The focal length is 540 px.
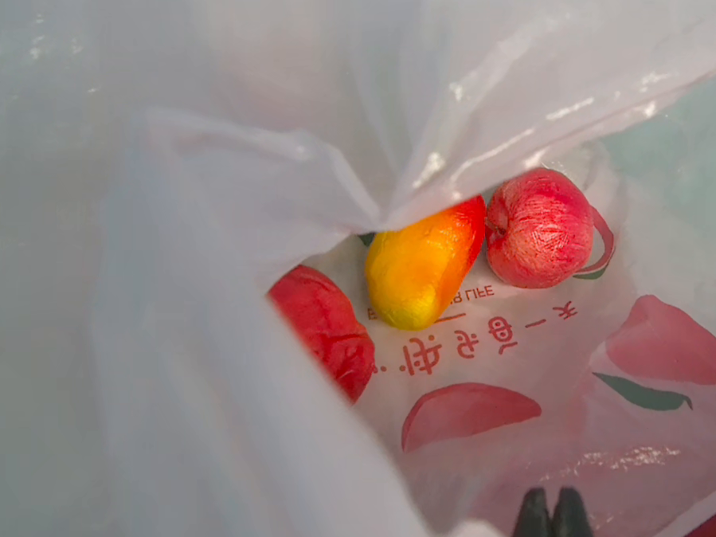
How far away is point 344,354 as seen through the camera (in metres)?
0.217

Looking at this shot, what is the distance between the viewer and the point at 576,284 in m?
0.286

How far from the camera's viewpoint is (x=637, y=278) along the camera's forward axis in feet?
0.885

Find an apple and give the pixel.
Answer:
(321, 328)

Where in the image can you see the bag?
[247, 13]

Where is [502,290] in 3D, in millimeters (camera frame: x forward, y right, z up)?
(291, 79, -12)

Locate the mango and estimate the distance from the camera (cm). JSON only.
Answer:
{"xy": [420, 270], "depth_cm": 25.1}

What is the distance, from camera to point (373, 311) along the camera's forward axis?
28.3 centimetres

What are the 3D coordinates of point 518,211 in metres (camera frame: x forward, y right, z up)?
(0.252, 0.077, 0.026)

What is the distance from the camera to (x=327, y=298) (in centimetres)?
22.2

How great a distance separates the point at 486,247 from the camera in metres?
0.279

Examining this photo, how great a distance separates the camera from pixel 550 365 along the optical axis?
0.262m

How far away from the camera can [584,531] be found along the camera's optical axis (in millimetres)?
76
